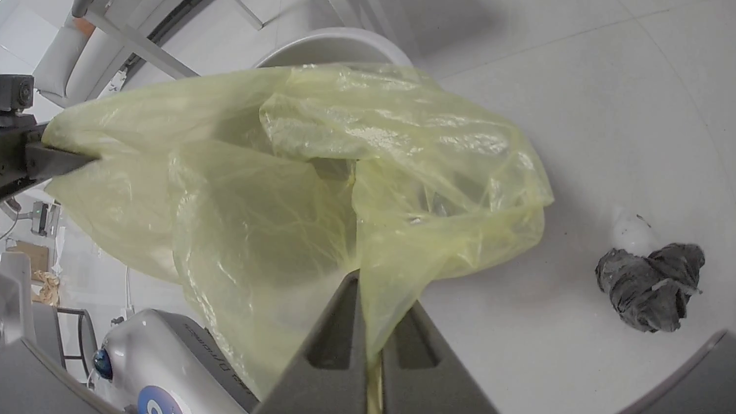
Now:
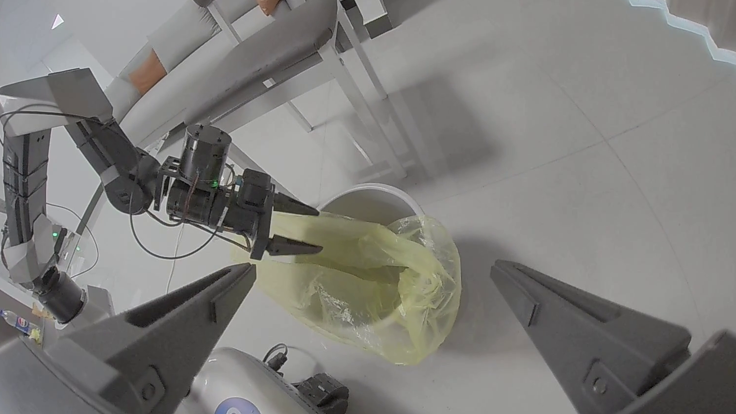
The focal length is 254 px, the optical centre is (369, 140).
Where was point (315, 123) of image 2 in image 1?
[266, 18]
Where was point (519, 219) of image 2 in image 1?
[538, 106]
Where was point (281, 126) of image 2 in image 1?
[229, 31]
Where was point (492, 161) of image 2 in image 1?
[494, 33]
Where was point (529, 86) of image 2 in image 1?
out of view
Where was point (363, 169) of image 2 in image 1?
hidden
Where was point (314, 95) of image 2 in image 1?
out of view
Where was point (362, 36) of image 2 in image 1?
out of view
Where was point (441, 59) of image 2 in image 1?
out of view
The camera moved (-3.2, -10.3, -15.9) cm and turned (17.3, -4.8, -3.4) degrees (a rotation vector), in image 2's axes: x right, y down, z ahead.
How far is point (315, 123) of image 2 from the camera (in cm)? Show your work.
Same point in image 1: (266, 18)
Lens distortion: too large to triangulate
Depth ≈ 105.2 cm
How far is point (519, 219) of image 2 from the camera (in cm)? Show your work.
Same point in image 1: (538, 106)
Lens distortion: too large to triangulate
Depth ≈ 47.7 cm
